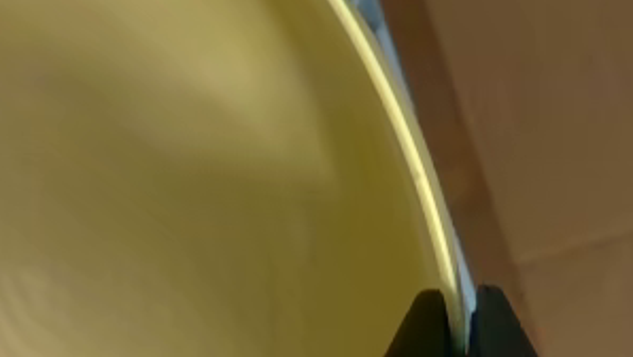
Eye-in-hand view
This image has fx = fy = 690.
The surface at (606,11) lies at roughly 0.578m from the camera.
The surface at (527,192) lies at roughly 0.659m from the camera.
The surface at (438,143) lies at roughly 0.676m from the camera.
